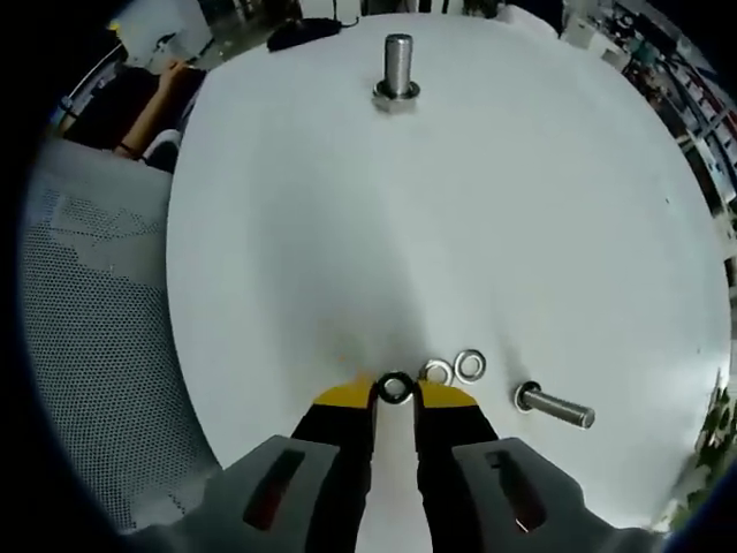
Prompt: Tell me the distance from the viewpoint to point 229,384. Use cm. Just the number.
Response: 12.0

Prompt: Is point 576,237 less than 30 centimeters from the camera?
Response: Yes.

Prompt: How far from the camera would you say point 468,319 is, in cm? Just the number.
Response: 12.9

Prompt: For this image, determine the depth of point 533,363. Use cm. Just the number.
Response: 12.2

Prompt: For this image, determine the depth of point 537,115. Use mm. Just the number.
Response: 170

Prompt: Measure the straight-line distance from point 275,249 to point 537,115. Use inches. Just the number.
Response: 10.4

